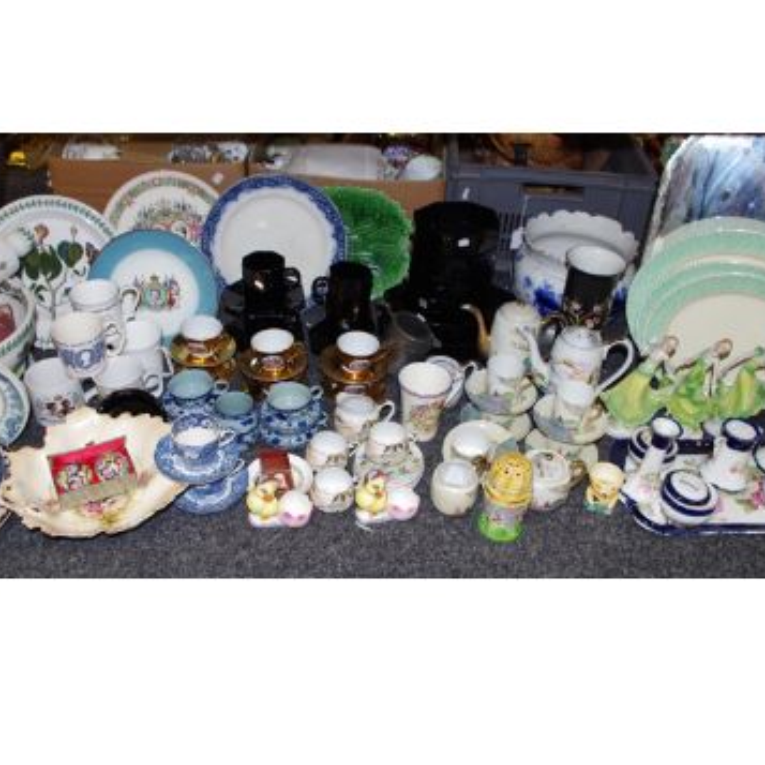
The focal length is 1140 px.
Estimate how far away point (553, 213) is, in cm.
216.3
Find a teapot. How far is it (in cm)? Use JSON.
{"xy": [577, 358], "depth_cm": 180.3}
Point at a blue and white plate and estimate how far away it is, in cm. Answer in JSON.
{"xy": [275, 228], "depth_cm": 212.3}
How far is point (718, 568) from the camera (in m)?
1.727
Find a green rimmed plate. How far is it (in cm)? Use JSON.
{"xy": [376, 234], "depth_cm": 217.9}
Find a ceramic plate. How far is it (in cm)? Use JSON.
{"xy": [52, 249], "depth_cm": 205.4}
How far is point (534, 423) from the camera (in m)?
1.889
